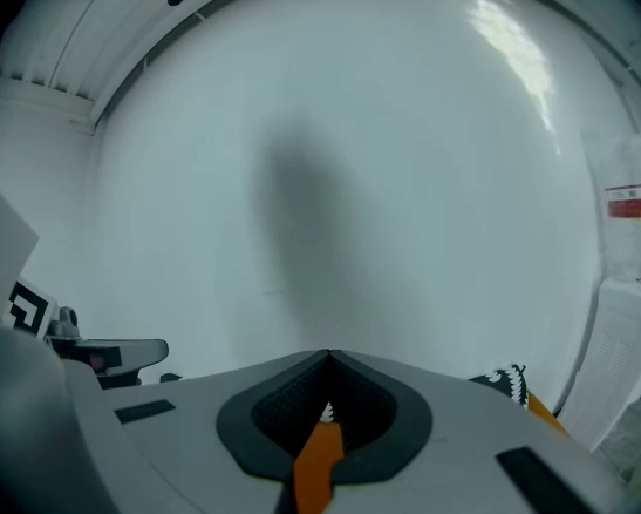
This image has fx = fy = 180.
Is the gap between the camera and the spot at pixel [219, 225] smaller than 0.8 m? yes
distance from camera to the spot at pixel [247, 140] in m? About 0.411 m from the camera.
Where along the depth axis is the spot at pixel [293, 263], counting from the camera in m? It's about 0.421 m away.
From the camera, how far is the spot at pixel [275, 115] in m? Its depth is about 0.384 m.
